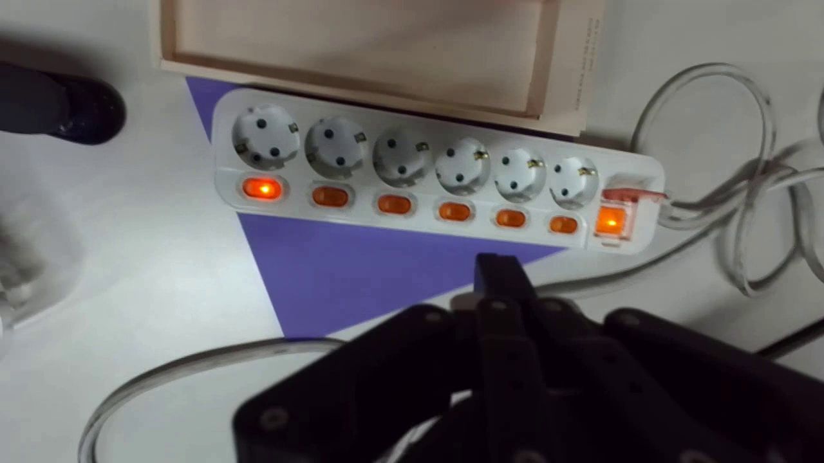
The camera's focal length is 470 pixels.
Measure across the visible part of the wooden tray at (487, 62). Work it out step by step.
Real size ≈ 27.8 cm
Edges: (161, 67), (591, 67)
Apparent size = 591 - 161 = 430 px
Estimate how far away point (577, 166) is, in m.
0.351
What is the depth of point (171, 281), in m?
0.327
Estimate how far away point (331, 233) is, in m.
0.345
